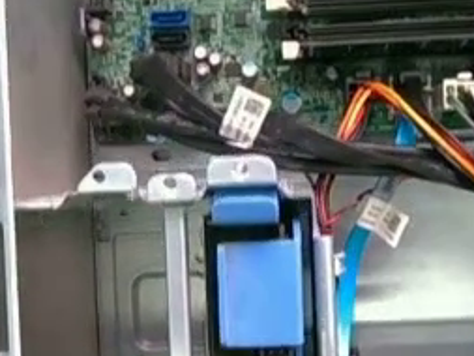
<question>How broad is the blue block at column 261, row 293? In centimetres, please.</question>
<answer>2.1 centimetres</answer>
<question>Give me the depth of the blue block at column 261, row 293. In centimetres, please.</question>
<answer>18.6 centimetres</answer>
